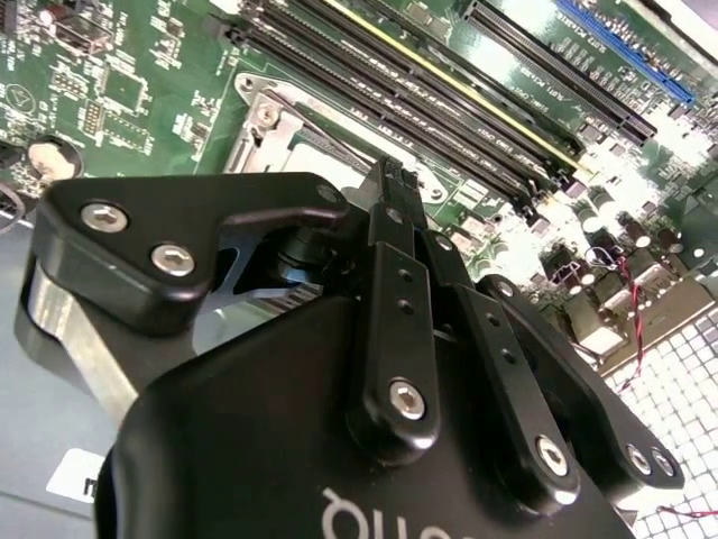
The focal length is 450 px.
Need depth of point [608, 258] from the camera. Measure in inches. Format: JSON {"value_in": 8.0}
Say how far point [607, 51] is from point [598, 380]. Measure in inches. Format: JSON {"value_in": 5.0}
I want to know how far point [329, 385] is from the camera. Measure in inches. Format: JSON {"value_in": 2.9}
